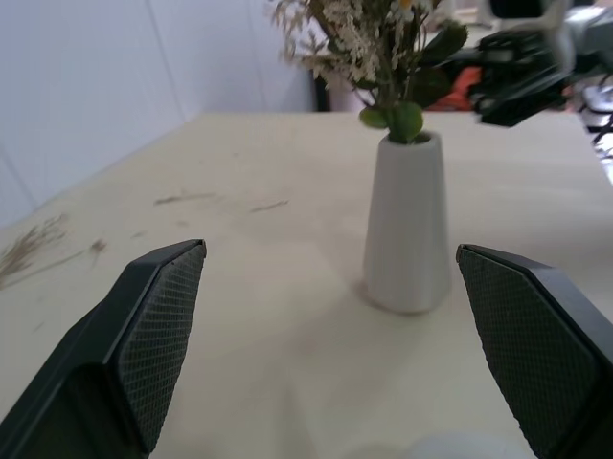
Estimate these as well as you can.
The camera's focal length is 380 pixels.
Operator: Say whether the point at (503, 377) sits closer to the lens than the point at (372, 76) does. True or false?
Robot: true
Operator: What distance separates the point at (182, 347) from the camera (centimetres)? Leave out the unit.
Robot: 8.5
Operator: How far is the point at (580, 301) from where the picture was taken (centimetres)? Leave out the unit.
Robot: 6.7
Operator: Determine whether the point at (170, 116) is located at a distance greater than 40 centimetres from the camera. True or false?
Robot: true
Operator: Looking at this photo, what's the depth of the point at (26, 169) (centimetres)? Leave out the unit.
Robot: 53.0
